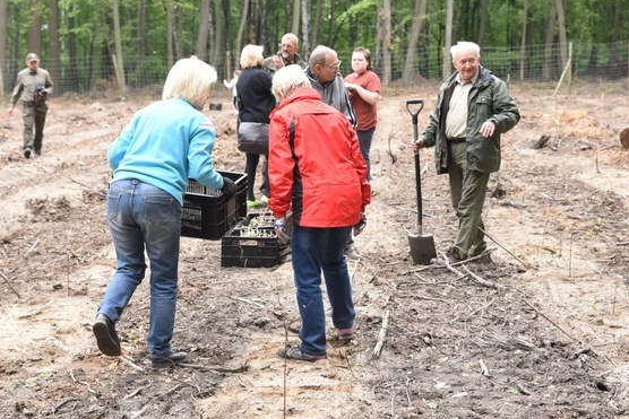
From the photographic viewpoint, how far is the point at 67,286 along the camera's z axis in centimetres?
733

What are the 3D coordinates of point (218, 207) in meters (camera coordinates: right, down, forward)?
(-0.64, -0.02, 5.82)

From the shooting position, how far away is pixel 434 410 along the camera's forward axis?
15.2 feet

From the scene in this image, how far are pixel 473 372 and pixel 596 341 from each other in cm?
116

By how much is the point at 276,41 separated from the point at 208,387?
153 feet

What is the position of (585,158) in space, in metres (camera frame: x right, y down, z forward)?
(4.69, -0.88, 14.97)

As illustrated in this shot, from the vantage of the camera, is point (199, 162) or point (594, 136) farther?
point (594, 136)

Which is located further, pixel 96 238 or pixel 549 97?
pixel 549 97

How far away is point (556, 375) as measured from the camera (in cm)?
524

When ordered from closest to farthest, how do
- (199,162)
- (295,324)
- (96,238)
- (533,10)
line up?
(199,162) < (295,324) < (96,238) < (533,10)

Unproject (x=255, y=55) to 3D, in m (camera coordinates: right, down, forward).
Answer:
(-0.61, -1.59, 8.96)

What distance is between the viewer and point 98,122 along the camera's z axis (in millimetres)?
23424

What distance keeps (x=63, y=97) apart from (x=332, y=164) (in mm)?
29258

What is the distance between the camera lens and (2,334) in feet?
19.8

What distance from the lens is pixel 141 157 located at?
197 inches

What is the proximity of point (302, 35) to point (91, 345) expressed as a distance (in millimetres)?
31995

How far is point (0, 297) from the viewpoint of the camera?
723cm

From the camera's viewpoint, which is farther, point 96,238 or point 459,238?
point 96,238

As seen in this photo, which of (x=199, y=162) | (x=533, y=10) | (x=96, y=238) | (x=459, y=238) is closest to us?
(x=199, y=162)

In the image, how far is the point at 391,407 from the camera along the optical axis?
4.68m

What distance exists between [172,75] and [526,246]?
15.3ft

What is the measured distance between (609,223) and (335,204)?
19.1 feet

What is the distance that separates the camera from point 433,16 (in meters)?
39.3
